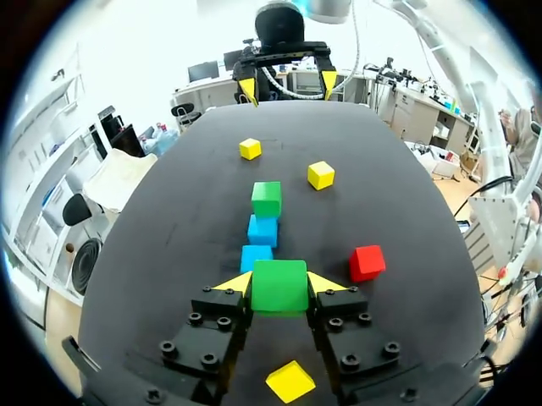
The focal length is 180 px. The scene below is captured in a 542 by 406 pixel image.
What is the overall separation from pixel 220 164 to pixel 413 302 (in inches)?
15.92

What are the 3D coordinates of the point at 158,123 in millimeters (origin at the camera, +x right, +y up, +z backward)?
(-1457, 1006, -1623)

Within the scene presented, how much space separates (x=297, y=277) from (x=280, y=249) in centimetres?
12.1

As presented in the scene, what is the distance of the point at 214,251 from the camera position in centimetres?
21.7

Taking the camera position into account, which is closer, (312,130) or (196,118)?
(312,130)

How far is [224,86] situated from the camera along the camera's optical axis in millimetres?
2414

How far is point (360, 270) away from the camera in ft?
0.523

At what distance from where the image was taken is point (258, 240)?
20.2 centimetres

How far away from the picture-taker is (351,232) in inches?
8.84

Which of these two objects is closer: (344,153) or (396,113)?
(344,153)

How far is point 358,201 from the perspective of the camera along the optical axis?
26.0 centimetres

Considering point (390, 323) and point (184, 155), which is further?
point (184, 155)

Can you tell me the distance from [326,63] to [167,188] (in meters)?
0.358

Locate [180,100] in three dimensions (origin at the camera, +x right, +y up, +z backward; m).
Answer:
(-1.611, 1.750, -2.207)

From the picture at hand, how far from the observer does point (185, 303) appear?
0.555 feet

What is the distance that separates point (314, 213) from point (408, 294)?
174 millimetres

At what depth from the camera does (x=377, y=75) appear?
5.185 feet
